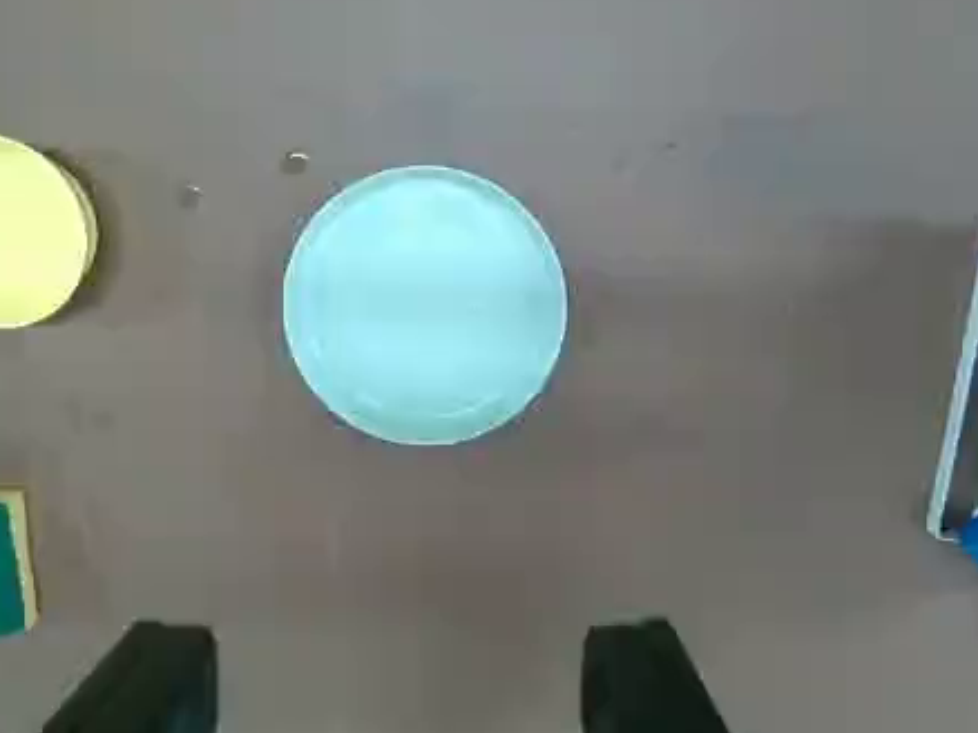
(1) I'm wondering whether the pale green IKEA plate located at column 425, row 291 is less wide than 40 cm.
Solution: Yes
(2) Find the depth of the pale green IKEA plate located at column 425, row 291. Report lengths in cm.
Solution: 57 cm
